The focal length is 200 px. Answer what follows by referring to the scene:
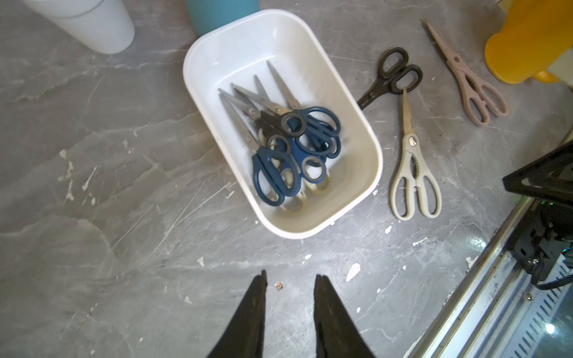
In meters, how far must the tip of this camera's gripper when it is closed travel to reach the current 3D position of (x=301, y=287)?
0.19

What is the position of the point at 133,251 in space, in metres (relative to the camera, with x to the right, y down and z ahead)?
(-0.186, 0.088, 0.241)

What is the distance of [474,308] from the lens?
0.951 feet

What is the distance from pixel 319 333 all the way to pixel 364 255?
222mm

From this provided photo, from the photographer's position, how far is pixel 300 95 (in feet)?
0.99

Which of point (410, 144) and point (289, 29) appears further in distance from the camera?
point (410, 144)

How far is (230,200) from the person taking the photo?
26.6cm

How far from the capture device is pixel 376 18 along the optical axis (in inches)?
13.59

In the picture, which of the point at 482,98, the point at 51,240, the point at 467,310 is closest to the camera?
the point at 51,240

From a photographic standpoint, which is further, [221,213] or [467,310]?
[467,310]

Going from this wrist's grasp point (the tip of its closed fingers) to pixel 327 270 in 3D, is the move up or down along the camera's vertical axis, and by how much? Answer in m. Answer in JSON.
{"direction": "down", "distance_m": 0.071}

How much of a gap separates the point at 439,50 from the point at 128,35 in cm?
49.1

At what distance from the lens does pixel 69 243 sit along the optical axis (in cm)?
23.3

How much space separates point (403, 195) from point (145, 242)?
1.173 ft

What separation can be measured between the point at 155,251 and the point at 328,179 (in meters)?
0.24

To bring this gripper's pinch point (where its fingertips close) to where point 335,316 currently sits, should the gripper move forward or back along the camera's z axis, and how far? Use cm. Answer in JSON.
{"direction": "back", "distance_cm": 2.7}

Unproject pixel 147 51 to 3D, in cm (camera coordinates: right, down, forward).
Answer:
(-19.7, -16.1, 28.0)

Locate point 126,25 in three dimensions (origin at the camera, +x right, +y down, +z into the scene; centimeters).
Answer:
(-21.0, -18.1, 26.1)

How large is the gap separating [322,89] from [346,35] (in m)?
0.13

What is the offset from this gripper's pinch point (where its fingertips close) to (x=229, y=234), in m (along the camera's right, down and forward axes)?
(-0.076, 0.022, 0.164)

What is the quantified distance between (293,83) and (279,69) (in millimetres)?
29

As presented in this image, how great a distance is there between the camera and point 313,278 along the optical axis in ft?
0.87

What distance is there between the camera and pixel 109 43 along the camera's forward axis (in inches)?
10.19

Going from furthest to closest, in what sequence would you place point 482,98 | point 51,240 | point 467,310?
1. point 482,98
2. point 467,310
3. point 51,240

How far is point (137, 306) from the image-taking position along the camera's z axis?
23.3cm

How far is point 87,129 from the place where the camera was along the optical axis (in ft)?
0.83

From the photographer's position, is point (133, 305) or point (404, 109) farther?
point (404, 109)
